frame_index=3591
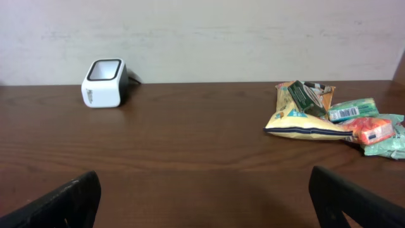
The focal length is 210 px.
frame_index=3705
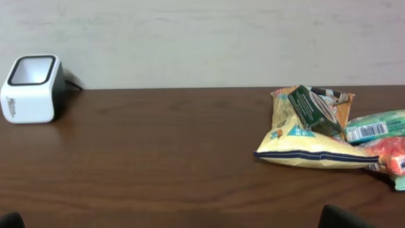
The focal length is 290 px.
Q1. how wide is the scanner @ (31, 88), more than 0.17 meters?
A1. no

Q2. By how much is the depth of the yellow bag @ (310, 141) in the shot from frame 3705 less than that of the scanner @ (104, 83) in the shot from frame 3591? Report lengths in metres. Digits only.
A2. 0.118

